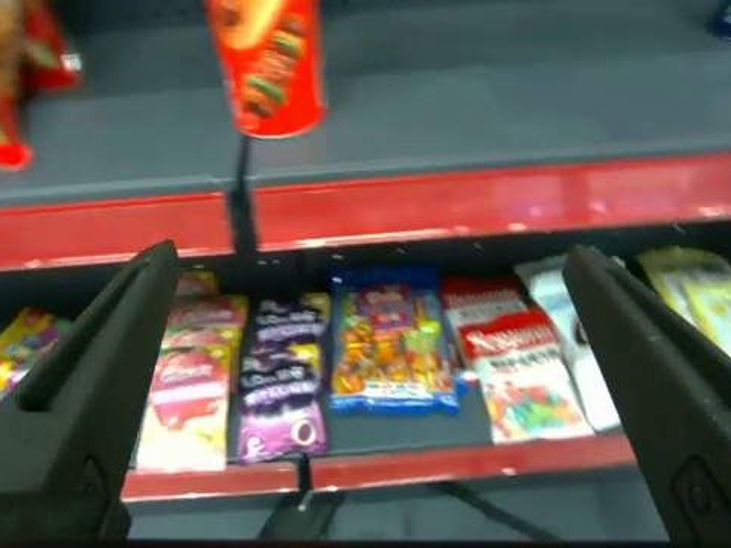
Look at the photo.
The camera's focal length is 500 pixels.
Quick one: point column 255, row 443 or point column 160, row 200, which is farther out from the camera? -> Point column 255, row 443
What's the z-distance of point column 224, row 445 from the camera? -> Around 61.5 cm
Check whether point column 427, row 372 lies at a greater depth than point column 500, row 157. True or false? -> True
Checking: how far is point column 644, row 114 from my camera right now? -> Around 36.2 cm
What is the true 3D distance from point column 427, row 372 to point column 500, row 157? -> Around 39.0 cm
